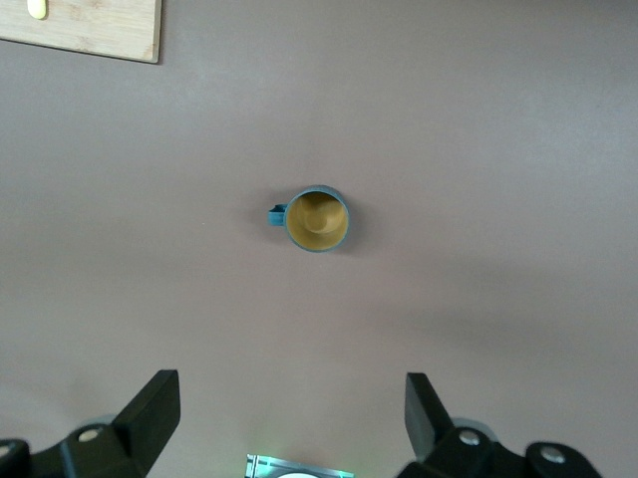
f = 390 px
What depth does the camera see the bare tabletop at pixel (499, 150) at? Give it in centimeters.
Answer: 54.7 centimeters.
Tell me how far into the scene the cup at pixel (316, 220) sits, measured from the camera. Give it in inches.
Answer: 22.8 inches.
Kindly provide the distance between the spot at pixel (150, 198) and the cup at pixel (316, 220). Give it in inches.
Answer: 10.2 inches.
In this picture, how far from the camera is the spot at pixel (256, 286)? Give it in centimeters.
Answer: 61.7 centimeters.
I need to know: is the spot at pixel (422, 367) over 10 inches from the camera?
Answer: Yes.
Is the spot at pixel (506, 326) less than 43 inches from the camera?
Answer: Yes.
